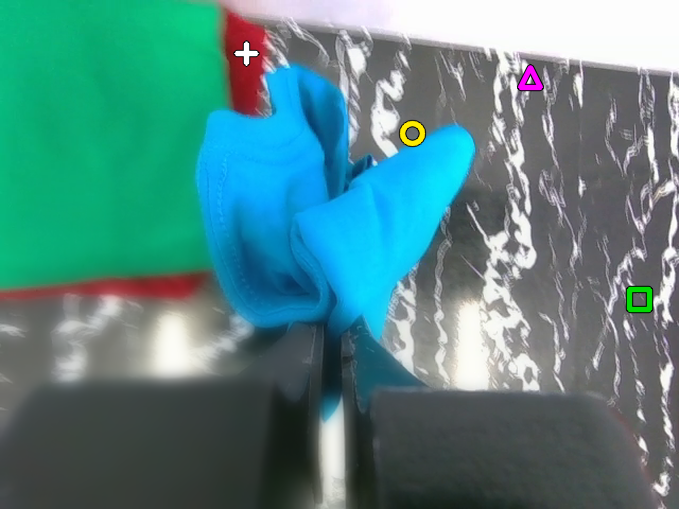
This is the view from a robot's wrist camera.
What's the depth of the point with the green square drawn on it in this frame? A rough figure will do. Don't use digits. Forty-six centimetres.
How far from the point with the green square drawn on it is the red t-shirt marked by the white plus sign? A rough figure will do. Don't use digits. Forty-eight centimetres.
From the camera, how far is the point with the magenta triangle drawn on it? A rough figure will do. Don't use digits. Forty-two centimetres.
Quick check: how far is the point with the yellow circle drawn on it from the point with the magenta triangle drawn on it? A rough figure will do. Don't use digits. Fourteen centimetres.
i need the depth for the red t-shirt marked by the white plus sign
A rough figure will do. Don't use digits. Thirty-five centimetres.
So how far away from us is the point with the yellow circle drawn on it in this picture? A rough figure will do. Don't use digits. Thirty-nine centimetres.
